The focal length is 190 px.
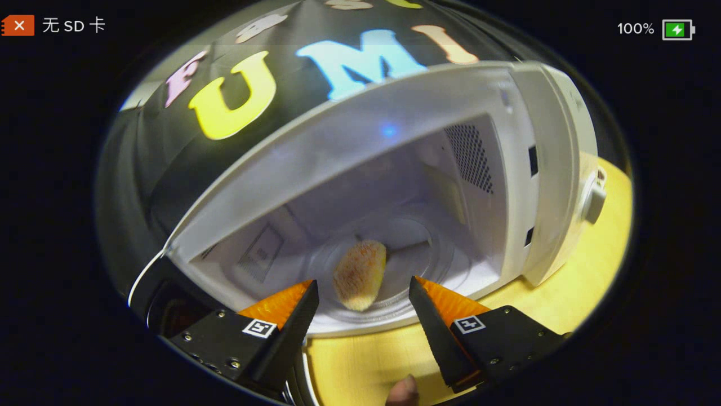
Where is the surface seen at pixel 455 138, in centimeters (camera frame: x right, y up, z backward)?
(8.0, 6.7, -12.8)

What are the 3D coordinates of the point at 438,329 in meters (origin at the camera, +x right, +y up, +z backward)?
(0.042, -0.076, -0.070)

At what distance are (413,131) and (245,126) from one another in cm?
54.9

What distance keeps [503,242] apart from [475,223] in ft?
0.173

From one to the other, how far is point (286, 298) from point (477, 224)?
0.194m

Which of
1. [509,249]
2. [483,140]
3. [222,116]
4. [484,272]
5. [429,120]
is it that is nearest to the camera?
[429,120]

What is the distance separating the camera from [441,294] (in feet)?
0.342

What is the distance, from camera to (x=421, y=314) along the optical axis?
0.102 meters

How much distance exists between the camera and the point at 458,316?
7.5cm

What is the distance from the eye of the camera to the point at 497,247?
0.430ft

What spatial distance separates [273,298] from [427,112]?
6.15 inches

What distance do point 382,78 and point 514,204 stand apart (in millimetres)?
527

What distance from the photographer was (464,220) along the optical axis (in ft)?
0.651

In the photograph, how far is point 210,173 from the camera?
0.414 m

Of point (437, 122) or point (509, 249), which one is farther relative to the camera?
point (509, 249)

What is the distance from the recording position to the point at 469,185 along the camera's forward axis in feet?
0.482

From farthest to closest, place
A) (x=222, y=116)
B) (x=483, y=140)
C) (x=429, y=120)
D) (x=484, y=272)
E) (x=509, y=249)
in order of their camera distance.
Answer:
(x=222, y=116), (x=484, y=272), (x=509, y=249), (x=483, y=140), (x=429, y=120)

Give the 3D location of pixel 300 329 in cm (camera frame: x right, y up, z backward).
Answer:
(-3.9, -8.9, -8.5)

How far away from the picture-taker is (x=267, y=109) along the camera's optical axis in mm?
395

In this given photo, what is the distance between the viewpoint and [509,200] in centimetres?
9.3

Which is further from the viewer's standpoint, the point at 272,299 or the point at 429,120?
the point at 272,299

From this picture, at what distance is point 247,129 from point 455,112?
55.0 cm

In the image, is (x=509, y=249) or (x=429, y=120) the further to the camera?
(x=509, y=249)
